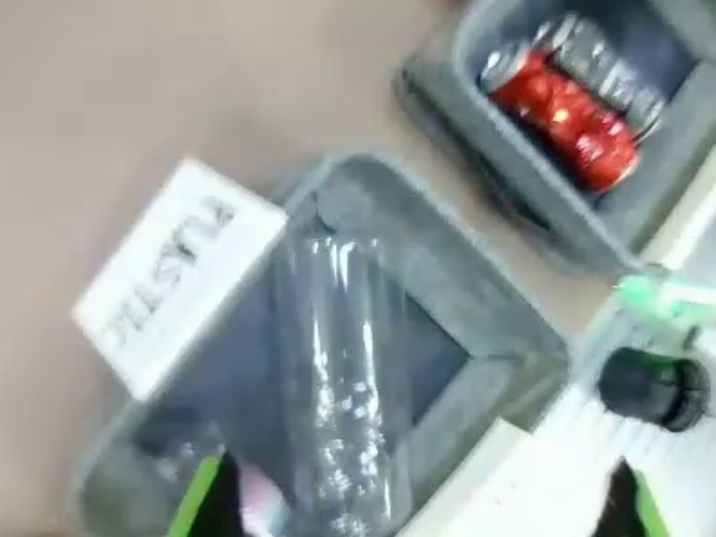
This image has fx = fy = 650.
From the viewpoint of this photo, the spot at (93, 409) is 35.5 centimeters away.
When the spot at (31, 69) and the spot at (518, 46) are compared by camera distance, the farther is the spot at (518, 46).
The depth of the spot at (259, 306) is 38.8 centimeters.
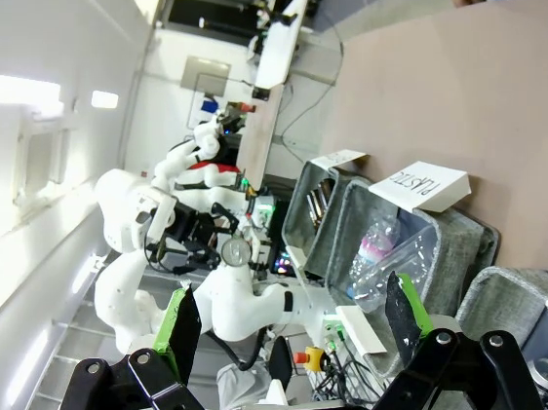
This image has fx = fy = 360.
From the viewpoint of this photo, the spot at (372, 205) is 60.1 centimeters away.
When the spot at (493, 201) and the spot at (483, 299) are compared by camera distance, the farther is the spot at (493, 201).
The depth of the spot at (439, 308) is 36.0 centimeters.
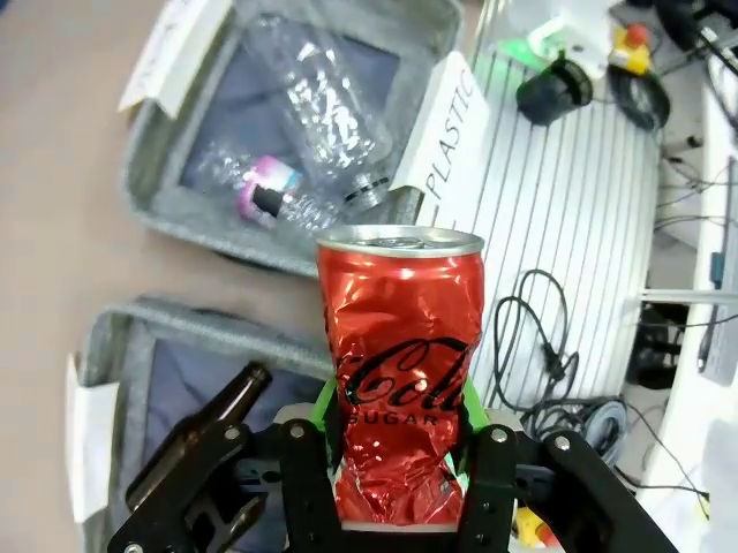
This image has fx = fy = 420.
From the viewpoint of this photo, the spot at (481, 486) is 9.0 centimeters away.
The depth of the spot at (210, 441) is 10.4 centimeters.
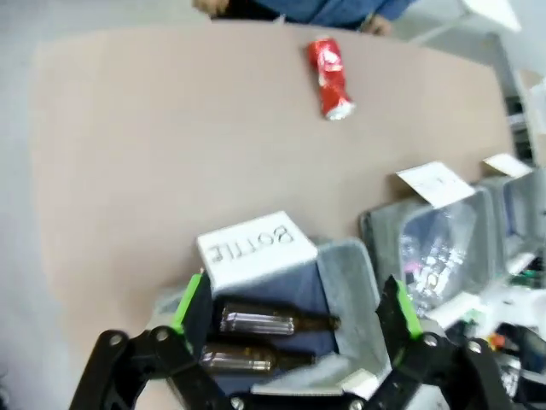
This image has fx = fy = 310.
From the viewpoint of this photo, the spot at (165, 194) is 32.7 centimeters away.
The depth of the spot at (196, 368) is 8.3 centimeters.
